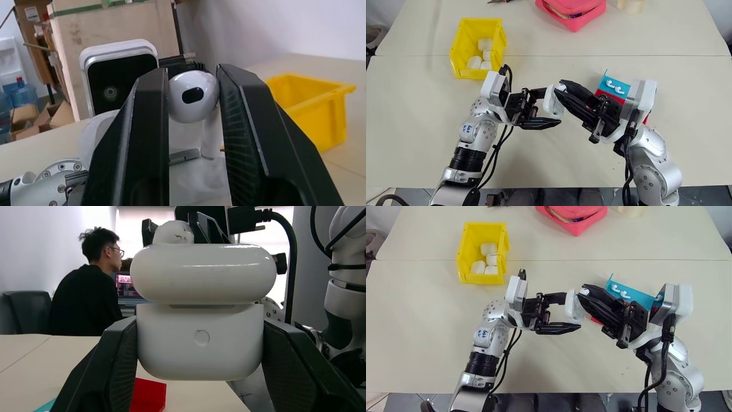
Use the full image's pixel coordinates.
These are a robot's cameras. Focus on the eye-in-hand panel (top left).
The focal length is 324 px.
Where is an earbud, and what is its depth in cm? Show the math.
Pixel: (191, 97)
Opposite edges: (193, 70), (193, 122)
Apparent size = 122 - 70 = 52 px
Physical size: about 1.5 cm
Distance from the camera = focal length * physical size / apparent size = 324 * 1.5 / 52 = 9.3 cm
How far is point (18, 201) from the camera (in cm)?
23.0
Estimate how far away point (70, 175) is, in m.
0.226
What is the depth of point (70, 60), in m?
1.019
